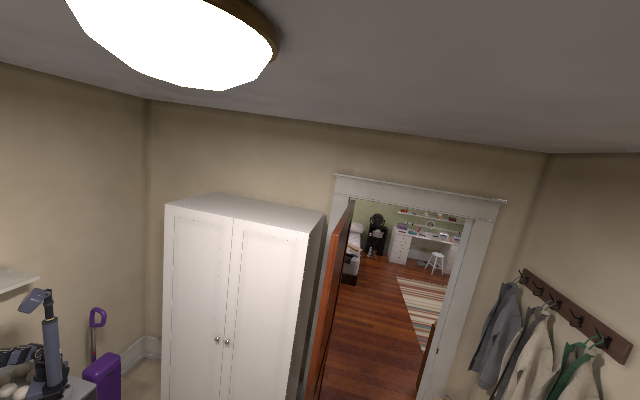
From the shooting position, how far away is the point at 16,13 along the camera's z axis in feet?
1.822

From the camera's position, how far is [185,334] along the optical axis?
5.687ft

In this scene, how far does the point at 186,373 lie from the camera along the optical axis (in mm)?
1795

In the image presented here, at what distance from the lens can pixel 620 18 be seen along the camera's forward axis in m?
0.282

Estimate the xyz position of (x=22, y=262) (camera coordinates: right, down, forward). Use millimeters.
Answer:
(-1804, 379, 1506)

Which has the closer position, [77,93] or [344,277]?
[77,93]

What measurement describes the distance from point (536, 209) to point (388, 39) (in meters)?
1.887

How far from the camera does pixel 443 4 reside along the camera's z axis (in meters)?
0.304

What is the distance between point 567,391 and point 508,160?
50.55 inches

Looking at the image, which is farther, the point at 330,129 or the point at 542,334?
the point at 330,129

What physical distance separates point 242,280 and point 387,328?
9.313 ft

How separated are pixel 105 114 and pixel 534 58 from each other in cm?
241.8

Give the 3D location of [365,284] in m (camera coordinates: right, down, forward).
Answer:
(0.866, 1.608, 4.723)

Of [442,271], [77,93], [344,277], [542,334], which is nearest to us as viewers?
[542,334]

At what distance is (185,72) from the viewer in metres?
0.407

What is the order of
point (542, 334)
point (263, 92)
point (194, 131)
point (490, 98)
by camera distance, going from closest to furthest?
point (490, 98) < point (263, 92) < point (542, 334) < point (194, 131)

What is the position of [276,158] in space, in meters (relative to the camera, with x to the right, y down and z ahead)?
(-0.350, -0.334, 1.995)

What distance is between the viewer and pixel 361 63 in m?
0.542

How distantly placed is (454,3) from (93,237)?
252.7 centimetres

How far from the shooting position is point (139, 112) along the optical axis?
2079 mm

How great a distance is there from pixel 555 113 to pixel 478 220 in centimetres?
124.2

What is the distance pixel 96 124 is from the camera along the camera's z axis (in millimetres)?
1771
